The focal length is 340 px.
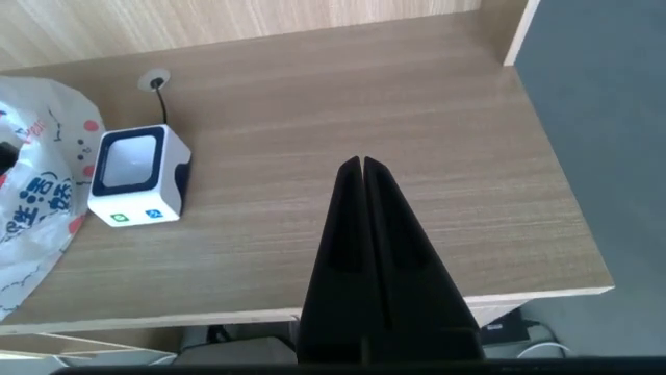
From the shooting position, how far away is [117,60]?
2.062ft

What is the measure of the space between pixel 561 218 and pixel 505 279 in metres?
0.11

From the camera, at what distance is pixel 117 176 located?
0.41m

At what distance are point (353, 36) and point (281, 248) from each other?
391mm

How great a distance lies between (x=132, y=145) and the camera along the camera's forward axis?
0.43 meters

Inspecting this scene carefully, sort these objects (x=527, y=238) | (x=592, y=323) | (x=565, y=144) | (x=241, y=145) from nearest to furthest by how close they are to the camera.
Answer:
1. (x=527, y=238)
2. (x=241, y=145)
3. (x=592, y=323)
4. (x=565, y=144)

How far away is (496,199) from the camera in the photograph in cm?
41.1

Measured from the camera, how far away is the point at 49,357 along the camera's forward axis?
1.05 meters

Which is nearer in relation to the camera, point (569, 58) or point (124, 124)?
point (124, 124)

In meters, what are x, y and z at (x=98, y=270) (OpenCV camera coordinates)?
(-0.292, 0.104, 0.415)

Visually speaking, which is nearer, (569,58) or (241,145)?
(241,145)

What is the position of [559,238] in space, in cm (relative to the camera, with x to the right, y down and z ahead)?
(25.4, 5.8, 38.1)

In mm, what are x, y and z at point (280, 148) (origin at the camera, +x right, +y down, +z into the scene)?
(-76, -54, 482)

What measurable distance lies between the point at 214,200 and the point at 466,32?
0.48 meters

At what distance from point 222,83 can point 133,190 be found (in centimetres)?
24.6

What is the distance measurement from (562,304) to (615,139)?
0.69 metres

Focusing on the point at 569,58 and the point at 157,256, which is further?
the point at 569,58

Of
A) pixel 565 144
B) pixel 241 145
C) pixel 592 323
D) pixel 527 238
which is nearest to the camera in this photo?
pixel 527 238

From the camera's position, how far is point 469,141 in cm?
45.6

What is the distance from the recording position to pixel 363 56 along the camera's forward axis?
0.56 metres

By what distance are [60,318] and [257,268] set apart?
0.774 ft

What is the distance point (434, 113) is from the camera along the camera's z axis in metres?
0.49

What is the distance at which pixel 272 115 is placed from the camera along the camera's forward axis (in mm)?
516
